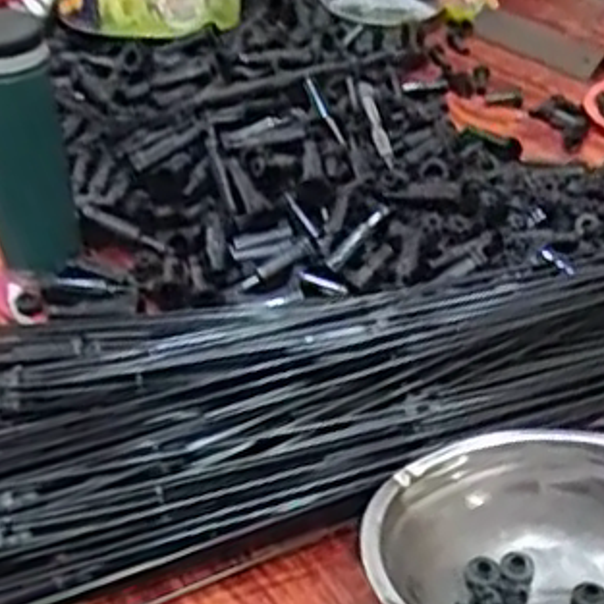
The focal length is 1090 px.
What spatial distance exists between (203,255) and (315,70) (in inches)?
11.25

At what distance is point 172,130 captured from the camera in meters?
0.986

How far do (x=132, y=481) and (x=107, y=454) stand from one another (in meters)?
0.028

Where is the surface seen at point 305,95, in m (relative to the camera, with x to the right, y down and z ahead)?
(0.005, -0.185, 1.018)

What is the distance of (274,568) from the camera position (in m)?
0.594

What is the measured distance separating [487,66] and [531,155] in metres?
0.232

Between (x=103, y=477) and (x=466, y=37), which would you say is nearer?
(x=103, y=477)

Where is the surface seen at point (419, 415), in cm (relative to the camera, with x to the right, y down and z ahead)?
(6.8, 6.5, 62.7)

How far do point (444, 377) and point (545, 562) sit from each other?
123mm

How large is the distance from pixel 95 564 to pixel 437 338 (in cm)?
23.1

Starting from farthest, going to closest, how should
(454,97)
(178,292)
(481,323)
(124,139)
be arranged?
(454,97) → (124,139) → (178,292) → (481,323)

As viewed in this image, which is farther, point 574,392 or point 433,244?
point 433,244

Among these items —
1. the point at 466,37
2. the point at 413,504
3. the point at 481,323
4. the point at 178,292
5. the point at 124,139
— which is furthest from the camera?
the point at 466,37

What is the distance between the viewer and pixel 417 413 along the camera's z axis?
2.056 feet

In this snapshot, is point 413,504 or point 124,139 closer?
point 413,504

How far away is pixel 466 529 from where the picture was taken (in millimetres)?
589

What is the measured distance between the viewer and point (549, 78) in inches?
47.65

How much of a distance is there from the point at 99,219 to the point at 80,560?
0.379 m

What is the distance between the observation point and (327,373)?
64.2 centimetres

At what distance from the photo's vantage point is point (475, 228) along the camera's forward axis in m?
0.832

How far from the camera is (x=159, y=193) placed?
935 millimetres

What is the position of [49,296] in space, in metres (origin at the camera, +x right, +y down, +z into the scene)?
(-0.183, -0.003, 0.828)

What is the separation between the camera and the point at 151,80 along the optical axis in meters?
1.086
